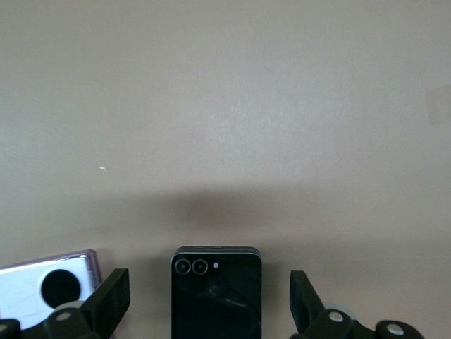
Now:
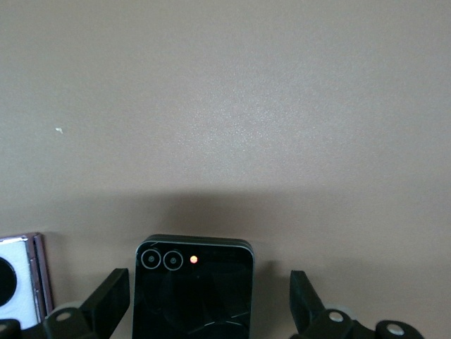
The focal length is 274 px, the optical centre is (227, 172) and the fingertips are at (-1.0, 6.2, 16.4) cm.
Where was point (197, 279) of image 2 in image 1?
[219, 280]
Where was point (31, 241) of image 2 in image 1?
[88, 257]
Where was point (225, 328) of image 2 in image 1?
[242, 320]
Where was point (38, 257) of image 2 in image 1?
[93, 269]
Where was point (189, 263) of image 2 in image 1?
[212, 268]
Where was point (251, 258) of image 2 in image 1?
[260, 262]
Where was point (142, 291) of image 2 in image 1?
[177, 292]
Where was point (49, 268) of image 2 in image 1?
[101, 277]
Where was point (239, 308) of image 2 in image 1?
[253, 301]
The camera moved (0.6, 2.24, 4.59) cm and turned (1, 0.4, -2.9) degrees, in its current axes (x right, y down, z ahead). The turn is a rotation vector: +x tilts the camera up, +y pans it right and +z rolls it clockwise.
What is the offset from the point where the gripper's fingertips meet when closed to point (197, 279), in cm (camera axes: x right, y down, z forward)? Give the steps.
Same point in image 1: (219, 280)
Lens distortion: small
Corrected for the turn = (219, 280) rotated by (-1, -0.4, 2.9) degrees = (211, 285)
Parallax in x = 211 − 197 = 14 px
Pixels from centre = 211 − 227 = -16 px
Depth = (focal length × move right − pixels from centre × move ahead) / parallax = (274 × 0.6 − (-16) × 4.59) / 14 = (164.4 − (-73.44)) / 14 = 237.84 / 14 = 17.0 cm
Right of the camera = (x − centre x) × depth / focal length = (197 − 227) × 17.0 / 274 = -1.9 cm
Down from the camera = (y − centre y) × depth / focal length = (279 − 172) × 17.0 / 274 = 6.6 cm
Offset = (right, down, depth) − fingertips = (-1.9, 6.6, 17.0) − (-1.0, 6.2, 16.4) = (-0.9, 0.4, 0.6) cm
Between the fingers? yes
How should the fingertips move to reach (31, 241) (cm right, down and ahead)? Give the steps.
Same point in image 1: (88, 257)
Lens distortion: small
Corrected for the turn = (88, 257) rotated by (-1, -0.4, 2.9) degrees = (81, 255)
Parallax in x = 81 − 31 = 50 px
Pixels from centre = 81 − 227 = -146 px
Depth = (focal length × move right − pixels from centre × move ahead) / parallax = (274 × 0.6 − (-146) × 4.59) / 50 = (164.4 − (-670.14)) / 50 = 834.54 / 50 = 16.7 cm
Right of the camera ≈ -12.1 cm
Down from the camera ≈ 4.2 cm
Offset = (right, down, depth) − fingertips = (-12.1, 4.2, 16.7) − (-1.0, 6.2, 16.4) = (-11.1, -2.0, 0.3) cm
Between the fingers? no
